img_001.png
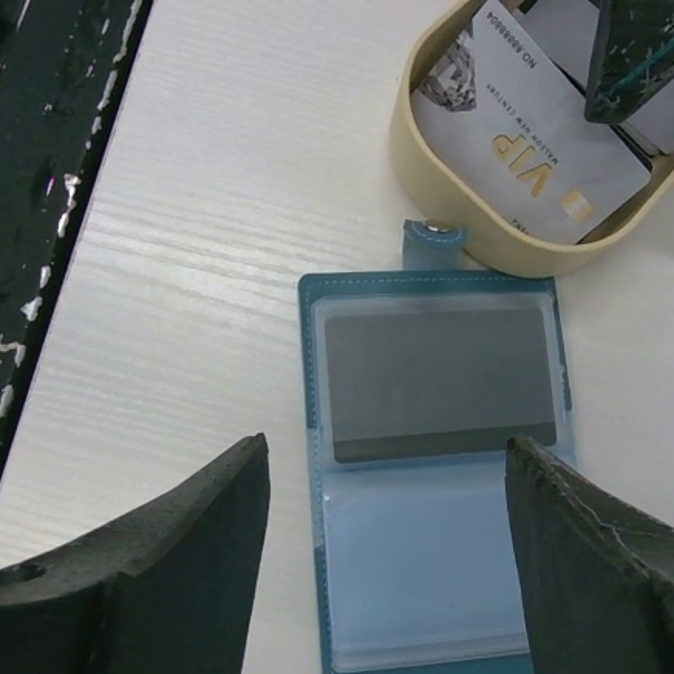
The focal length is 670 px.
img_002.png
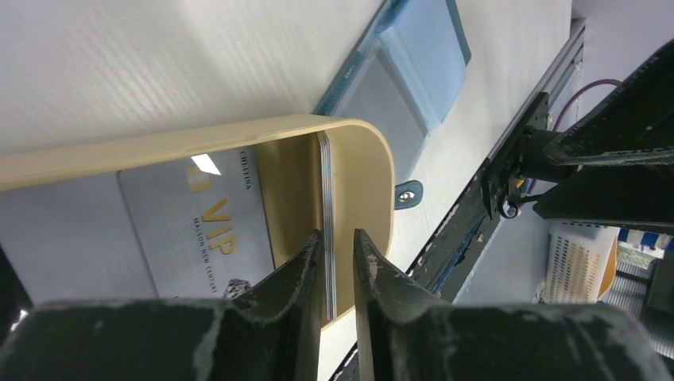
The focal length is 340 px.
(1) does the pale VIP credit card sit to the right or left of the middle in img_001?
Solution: right
